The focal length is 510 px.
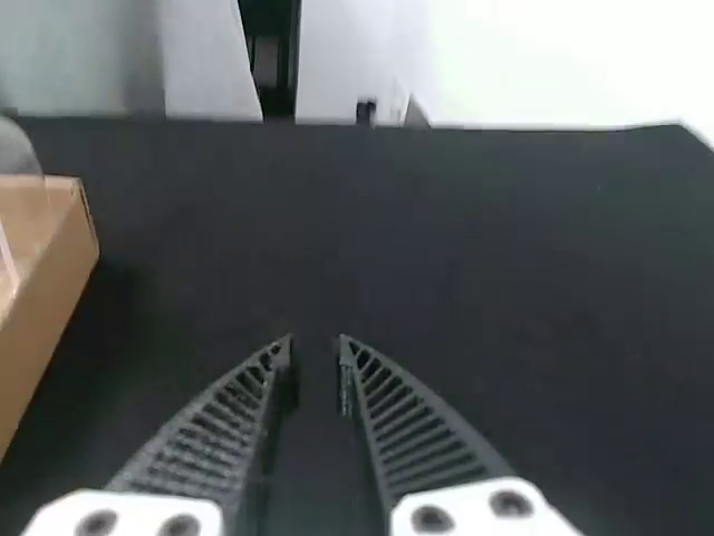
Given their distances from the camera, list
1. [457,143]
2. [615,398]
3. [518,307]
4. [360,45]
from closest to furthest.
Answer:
[615,398] → [518,307] → [457,143] → [360,45]

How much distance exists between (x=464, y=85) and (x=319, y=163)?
716mm

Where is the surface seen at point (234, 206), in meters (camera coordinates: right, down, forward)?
(-0.070, -0.034, 0.304)

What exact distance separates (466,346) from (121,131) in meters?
0.27

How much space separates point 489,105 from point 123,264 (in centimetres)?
81.0

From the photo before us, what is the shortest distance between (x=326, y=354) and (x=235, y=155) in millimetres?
168

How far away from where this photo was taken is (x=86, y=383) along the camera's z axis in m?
0.22

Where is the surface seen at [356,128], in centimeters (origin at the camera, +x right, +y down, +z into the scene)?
(0.4, -9.9, 37.8)

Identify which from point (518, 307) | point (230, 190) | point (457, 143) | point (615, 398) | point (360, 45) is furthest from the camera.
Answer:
point (360, 45)

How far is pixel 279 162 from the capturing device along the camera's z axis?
0.34m

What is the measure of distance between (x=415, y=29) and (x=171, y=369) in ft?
3.25

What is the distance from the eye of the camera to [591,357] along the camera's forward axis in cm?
24.9

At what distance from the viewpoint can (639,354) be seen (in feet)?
0.83

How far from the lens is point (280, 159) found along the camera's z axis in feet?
1.12

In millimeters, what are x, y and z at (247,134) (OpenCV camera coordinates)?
(-73, -90, 359)

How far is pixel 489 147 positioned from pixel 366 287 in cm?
17.4

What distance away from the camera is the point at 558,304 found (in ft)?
0.89

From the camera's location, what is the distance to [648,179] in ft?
1.20

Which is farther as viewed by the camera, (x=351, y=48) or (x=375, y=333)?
(x=351, y=48)

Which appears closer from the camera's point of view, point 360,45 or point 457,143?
point 457,143

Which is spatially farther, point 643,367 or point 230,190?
point 230,190

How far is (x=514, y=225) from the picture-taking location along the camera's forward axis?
31.5cm

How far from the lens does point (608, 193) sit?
1.142 ft
